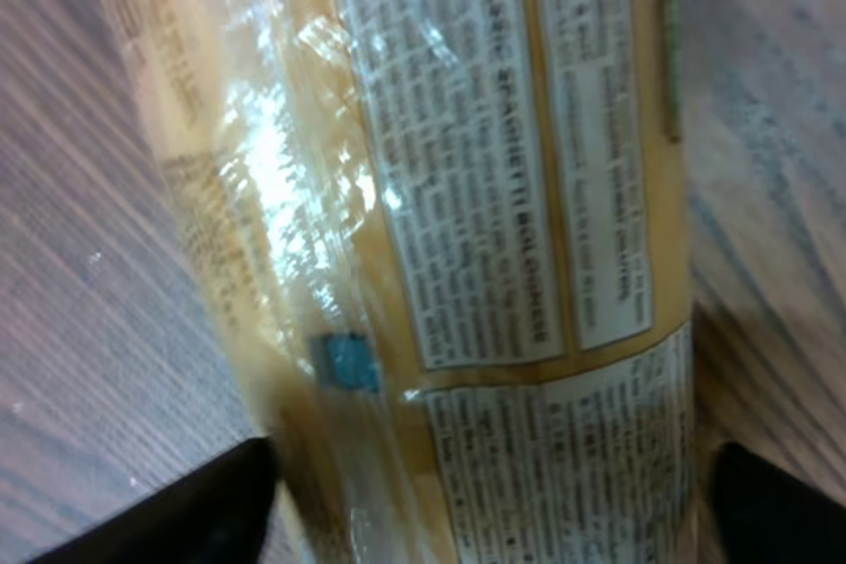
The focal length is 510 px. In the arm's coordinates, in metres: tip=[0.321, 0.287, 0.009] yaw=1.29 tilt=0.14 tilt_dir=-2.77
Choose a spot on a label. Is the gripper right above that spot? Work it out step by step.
Label: at (461, 174)
Going straight down, the gripper lands at: (502, 420)
Error right in the picture ≈ -0.002 m
Error up in the picture ≈ 0.057 m
Picture right, in the arm's axes = (cos(yaw), sin(yaw)) = (cos(1.29), sin(1.29)) = (0.277, 0.961)
Picture up, in the arm's axes = (-sin(yaw), cos(yaw)) = (-0.961, 0.277)
Move = error right · picture right + error up · picture up = -0.002 · (0.277, 0.961) + 0.057 · (-0.961, 0.277) = (-0.055, 0.014) m
Goal = tip + move = (0.321, 0.287) + (-0.055, 0.014) = (0.266, 0.301) m
Length of the move = √((-0.055)² + 0.014²) = 0.057 m
Lined up (within 0.02 m)? 0.057 ≥ 0.02, so no
